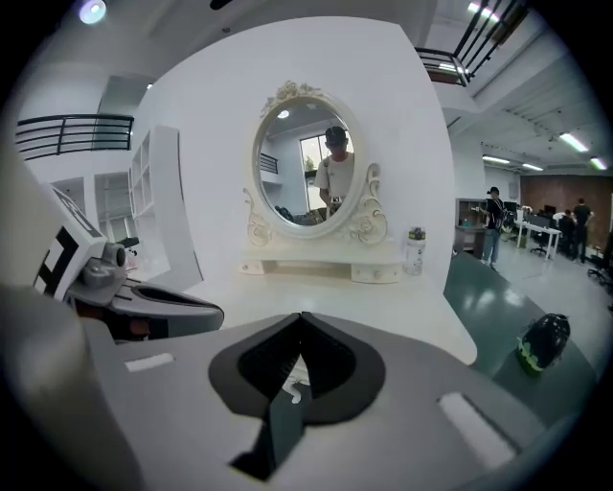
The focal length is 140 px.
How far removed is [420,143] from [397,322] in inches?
24.01

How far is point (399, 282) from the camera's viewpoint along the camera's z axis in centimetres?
43.8

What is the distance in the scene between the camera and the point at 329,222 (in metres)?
0.571

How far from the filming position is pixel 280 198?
651 mm

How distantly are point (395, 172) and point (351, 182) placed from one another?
0.551 feet

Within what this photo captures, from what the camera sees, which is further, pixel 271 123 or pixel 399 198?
pixel 271 123

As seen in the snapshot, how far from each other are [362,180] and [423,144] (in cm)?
29.3

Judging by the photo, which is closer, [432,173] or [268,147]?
[432,173]

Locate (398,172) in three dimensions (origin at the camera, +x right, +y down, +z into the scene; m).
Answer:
(0.344, -0.261, 0.444)

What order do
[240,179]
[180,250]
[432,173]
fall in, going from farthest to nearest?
[180,250]
[240,179]
[432,173]

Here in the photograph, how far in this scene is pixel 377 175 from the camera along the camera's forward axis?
0.464 meters

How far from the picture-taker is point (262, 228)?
2.260 ft

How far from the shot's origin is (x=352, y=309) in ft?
1.194

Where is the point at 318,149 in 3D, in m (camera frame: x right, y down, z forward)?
(0.055, -0.388, 0.532)

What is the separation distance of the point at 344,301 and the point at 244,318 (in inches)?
11.55

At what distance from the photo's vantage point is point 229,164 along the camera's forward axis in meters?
0.681

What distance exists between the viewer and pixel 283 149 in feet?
1.903
